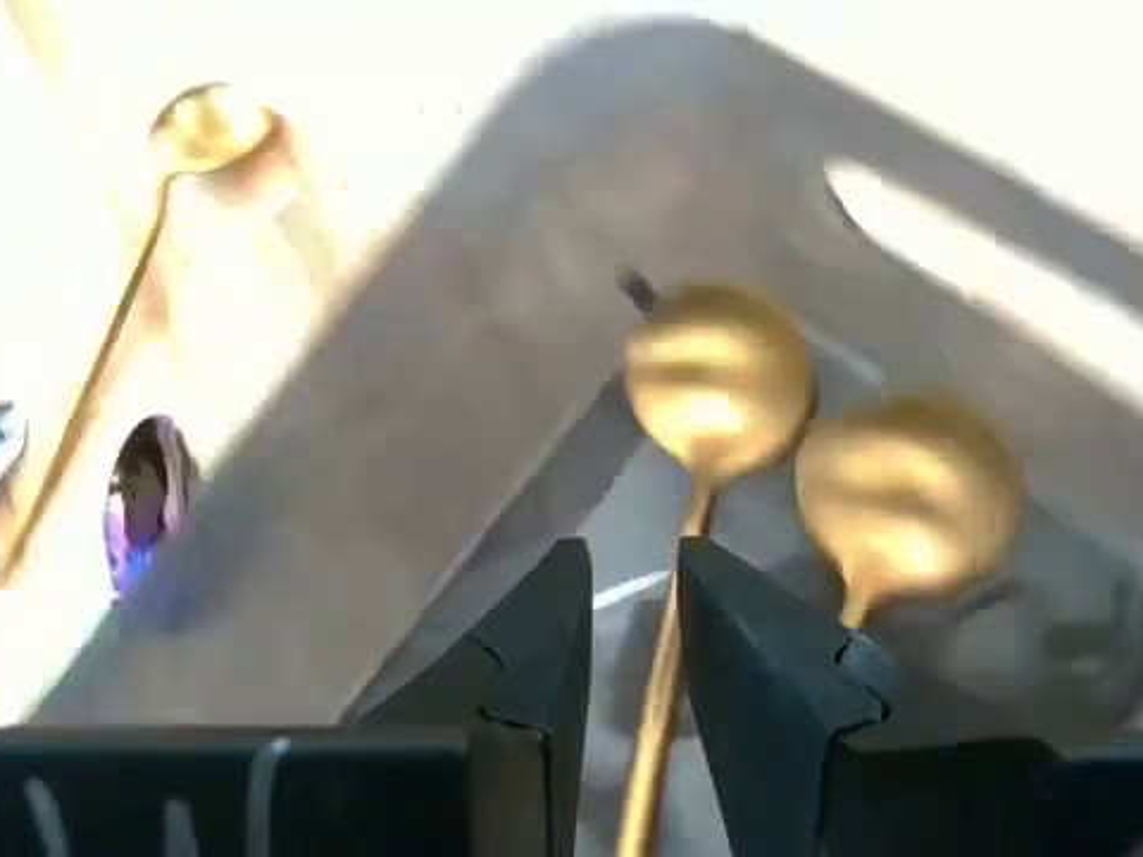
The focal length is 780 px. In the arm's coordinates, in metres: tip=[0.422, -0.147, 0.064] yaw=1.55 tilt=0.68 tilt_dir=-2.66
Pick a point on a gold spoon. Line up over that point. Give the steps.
Gold spoon: pixel (715, 355)
Going straight down, the gripper lands at: (725, 578)
Offset right in the picture ≈ 0.003 m
Offset up in the picture ≈ 0.044 m
Picture right, in the arm's axes = (cos(yaw), sin(yaw)) = (cos(1.55), sin(1.55)) = (0.021, 1.000)
Picture up, in the arm's axes = (-sin(yaw), cos(yaw)) = (-1.000, 0.021)
Move = offset right · picture right + offset up · picture up = 0.003 · (0.021, 1.000) + 0.044 · (-1.000, 0.021) = (-0.044, 0.004) m
New position = tip + move = (0.422, -0.147) + (-0.044, 0.004) = (0.378, -0.143) m
Length of the move = √((-0.044)² + 0.004²) = 0.044 m
Already lined up (within 0.02 m)? 0.044 ≥ 0.02, so no
